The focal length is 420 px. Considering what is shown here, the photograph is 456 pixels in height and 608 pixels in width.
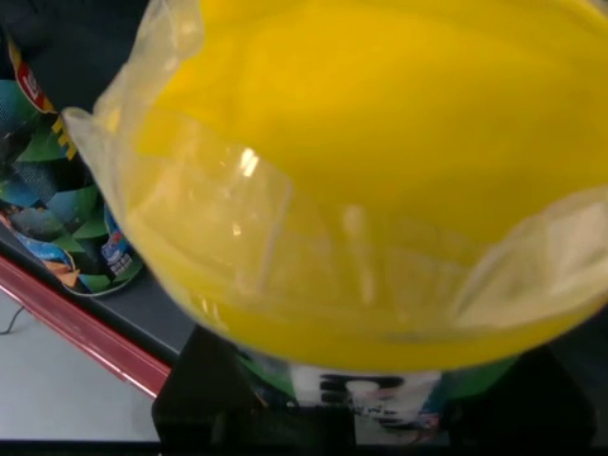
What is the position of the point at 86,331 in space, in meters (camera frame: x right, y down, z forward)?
(-0.171, 0.081, 0.331)

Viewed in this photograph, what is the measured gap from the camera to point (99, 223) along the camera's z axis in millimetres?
277

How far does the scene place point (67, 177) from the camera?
0.805 ft

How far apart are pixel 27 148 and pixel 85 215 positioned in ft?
0.198

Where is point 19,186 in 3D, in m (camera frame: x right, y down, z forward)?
(-0.154, -0.022, 0.229)

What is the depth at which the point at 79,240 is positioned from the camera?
10.81 inches

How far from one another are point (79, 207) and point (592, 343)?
0.346 m

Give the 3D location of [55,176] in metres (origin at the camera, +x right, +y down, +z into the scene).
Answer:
(-0.141, -0.029, 0.238)

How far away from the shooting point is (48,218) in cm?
25.3

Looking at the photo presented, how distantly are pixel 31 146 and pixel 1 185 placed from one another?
1.12 inches

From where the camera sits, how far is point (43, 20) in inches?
22.89

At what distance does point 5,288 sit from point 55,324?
2.67 inches

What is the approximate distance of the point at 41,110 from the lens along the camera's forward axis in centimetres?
21.9

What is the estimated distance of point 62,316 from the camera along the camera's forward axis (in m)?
0.342

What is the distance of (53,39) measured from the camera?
55.3cm

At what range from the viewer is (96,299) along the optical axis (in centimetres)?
32.0
